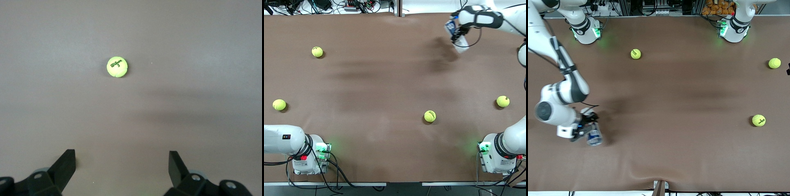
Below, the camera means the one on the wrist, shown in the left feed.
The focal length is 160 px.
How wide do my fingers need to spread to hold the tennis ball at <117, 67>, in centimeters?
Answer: 7.0 cm
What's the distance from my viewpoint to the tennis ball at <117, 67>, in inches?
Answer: 20.1 in
